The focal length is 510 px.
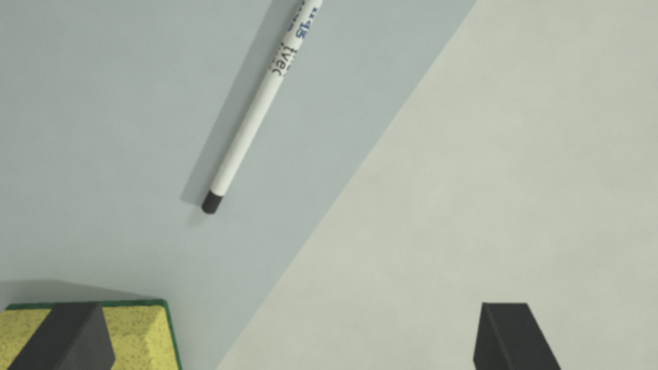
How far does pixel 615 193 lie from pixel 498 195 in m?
0.069

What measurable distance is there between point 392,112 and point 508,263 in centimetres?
12.7

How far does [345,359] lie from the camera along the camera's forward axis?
0.356m

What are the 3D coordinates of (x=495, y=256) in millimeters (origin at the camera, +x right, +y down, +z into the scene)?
(105, 45, 320)

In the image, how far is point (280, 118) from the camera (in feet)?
0.922

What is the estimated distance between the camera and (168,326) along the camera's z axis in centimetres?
33.2

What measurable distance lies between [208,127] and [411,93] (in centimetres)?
11.5

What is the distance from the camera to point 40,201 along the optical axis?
304 millimetres

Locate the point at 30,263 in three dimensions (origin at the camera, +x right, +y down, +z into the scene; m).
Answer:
(-0.191, 0.050, 0.323)

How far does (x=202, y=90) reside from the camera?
0.275 meters

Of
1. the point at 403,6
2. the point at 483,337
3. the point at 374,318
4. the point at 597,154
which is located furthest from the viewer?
the point at 374,318

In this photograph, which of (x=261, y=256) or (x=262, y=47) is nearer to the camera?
(x=262, y=47)

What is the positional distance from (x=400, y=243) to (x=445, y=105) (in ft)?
0.298

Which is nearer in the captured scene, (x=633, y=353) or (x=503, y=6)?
(x=503, y=6)

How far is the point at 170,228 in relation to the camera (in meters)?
0.311

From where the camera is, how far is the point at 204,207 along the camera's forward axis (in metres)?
0.295

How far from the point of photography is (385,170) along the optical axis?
0.971 feet
